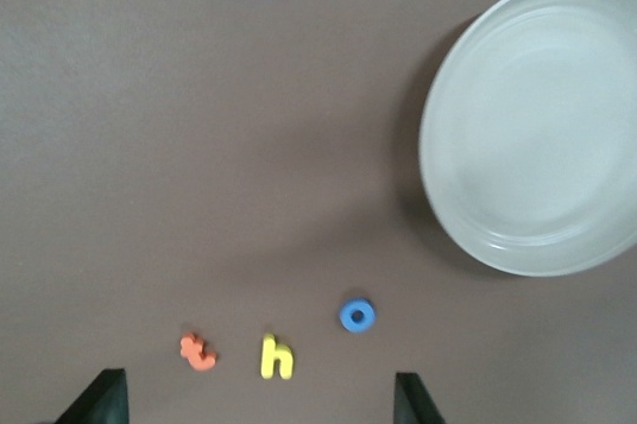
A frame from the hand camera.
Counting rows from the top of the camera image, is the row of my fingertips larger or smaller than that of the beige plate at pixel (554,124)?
larger
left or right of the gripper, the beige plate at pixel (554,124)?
right
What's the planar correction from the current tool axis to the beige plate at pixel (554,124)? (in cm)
right: 19.4, up: 10.5
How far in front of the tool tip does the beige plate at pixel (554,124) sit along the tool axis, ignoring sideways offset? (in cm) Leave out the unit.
16.7
